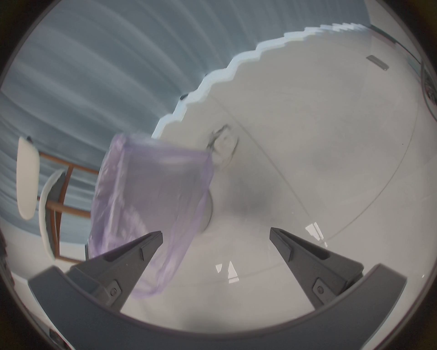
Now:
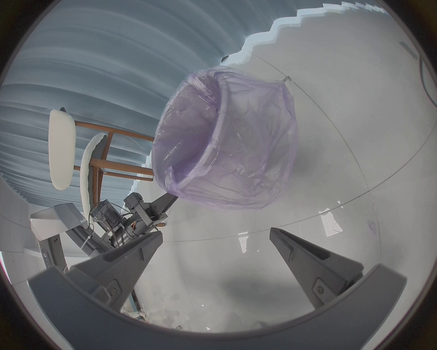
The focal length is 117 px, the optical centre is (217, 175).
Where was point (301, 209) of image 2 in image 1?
[243, 265]
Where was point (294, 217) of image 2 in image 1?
[236, 272]
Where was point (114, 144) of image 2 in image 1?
[77, 176]
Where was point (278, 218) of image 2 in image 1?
[221, 273]
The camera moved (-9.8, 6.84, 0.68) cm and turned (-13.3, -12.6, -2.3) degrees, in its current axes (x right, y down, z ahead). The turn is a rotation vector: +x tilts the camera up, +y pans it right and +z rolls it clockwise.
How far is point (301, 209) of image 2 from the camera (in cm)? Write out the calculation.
Same point in image 1: (243, 265)
Lens distortion: too large to triangulate
Depth ≈ 23.4 cm
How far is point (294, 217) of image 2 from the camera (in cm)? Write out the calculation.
Same point in image 1: (236, 272)
Lens distortion: too large to triangulate
Depth ≈ 24.2 cm
